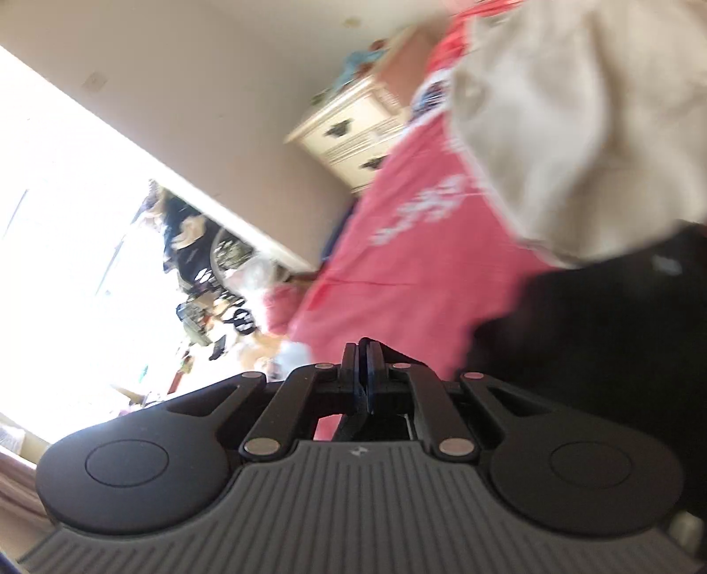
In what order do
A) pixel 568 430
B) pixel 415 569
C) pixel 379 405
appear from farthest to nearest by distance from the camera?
pixel 379 405 → pixel 568 430 → pixel 415 569

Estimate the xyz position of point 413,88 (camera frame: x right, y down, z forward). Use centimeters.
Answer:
(15.1, -58.0, 80.2)

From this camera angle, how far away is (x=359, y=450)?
60 millimetres

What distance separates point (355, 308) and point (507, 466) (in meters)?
0.323

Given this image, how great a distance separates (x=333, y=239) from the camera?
4.786 ft

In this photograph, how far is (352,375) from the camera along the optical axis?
0.337 feet

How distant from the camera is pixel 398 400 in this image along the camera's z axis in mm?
91

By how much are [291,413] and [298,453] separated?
0.043 ft

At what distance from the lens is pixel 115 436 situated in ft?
0.176

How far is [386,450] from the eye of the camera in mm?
60

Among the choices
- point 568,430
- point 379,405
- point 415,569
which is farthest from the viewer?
point 379,405

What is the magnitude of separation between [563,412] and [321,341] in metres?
0.339

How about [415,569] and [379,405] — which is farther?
[379,405]

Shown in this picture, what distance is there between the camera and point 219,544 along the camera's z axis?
0.036 metres

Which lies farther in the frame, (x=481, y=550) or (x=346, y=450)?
(x=346, y=450)

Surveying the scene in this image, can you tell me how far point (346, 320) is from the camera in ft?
1.229

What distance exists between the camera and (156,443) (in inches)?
2.17

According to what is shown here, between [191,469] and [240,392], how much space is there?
0.031 metres

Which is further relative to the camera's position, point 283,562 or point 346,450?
point 346,450

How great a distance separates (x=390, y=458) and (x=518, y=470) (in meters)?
0.026

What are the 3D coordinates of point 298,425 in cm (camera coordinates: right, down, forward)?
(-1.4, 3.0, 6.8)

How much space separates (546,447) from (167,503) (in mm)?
74

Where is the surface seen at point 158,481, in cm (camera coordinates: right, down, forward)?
(-3.8, 3.6, 4.5)
